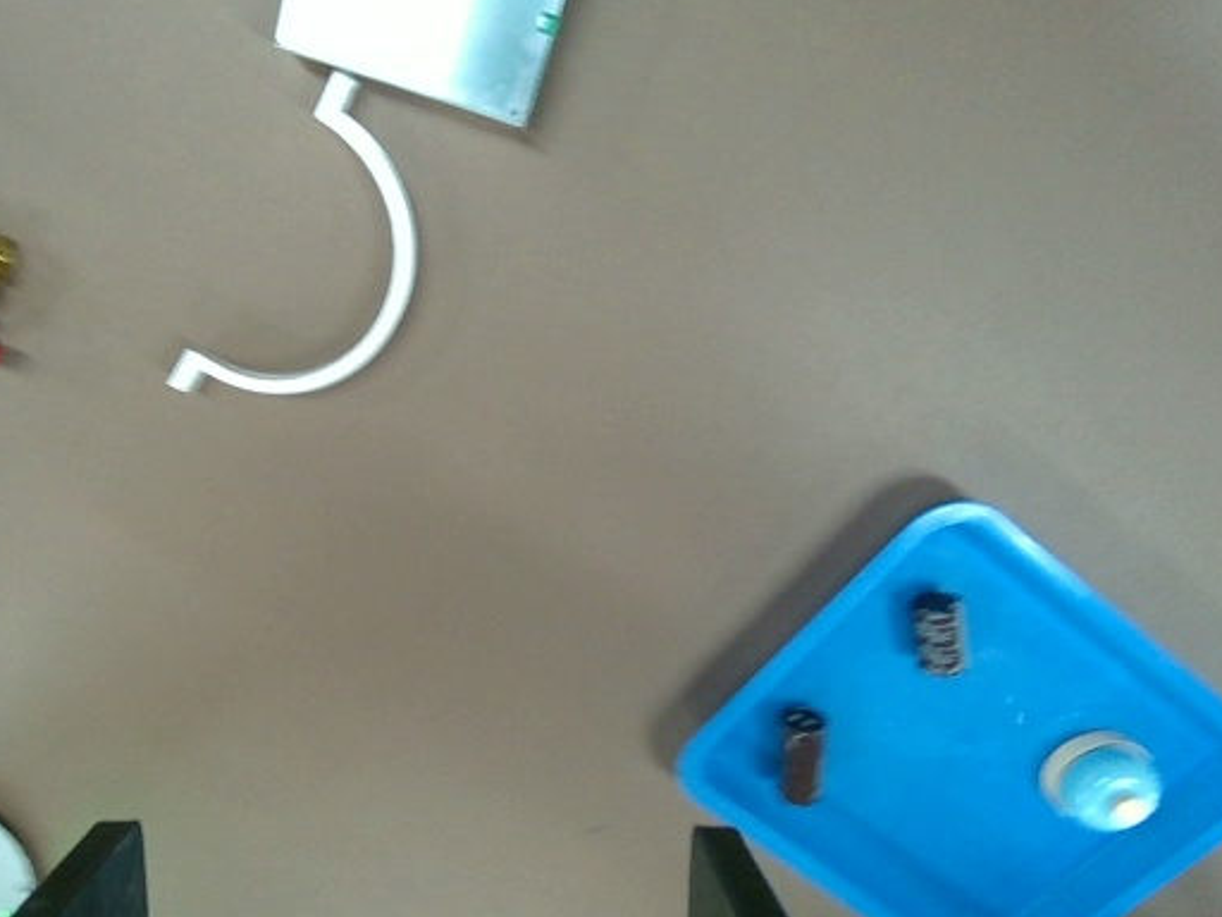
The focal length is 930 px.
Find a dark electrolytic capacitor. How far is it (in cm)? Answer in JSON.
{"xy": [805, 724], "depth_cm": 60.4}
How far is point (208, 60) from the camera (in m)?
0.497
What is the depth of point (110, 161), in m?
0.517
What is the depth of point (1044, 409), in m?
0.546
